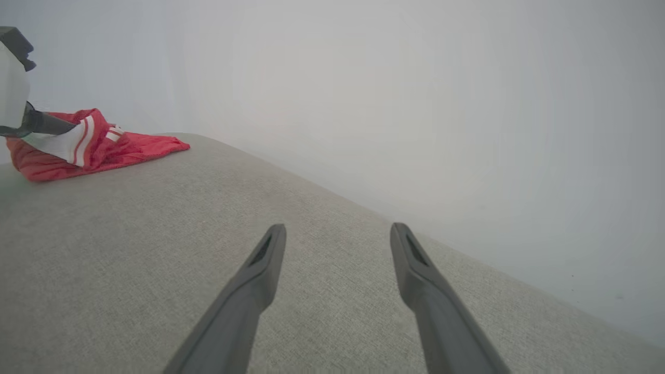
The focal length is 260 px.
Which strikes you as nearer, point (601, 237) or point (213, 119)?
point (601, 237)

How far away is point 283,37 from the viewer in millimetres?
499

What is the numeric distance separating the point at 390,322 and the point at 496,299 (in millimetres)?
130

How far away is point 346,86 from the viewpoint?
0.46 metres

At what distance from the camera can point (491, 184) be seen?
1.284 ft

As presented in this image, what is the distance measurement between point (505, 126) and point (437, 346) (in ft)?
1.27

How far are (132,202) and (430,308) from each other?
36.6cm

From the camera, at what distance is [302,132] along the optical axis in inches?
21.87

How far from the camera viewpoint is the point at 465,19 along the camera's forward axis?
339 mm

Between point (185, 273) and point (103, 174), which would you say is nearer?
point (185, 273)

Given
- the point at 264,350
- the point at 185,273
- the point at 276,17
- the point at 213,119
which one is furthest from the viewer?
the point at 213,119

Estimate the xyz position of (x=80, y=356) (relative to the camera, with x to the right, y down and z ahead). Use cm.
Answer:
(-17.4, 11.7, 16.7)

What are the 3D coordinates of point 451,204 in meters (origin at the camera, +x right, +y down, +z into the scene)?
(0.202, 0.031, 0.434)

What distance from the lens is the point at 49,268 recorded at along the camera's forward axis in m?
0.22

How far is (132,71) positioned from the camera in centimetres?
71.5

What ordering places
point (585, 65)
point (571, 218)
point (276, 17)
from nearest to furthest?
1. point (585, 65)
2. point (571, 218)
3. point (276, 17)

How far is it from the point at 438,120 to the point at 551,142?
0.15m

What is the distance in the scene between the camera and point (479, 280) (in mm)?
286

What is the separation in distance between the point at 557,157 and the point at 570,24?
0.527ft

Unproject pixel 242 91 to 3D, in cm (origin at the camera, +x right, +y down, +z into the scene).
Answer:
(-21.4, -22.7, 61.4)

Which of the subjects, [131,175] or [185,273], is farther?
[131,175]

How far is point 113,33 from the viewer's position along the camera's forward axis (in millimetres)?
648

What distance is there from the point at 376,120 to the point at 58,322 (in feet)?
1.49
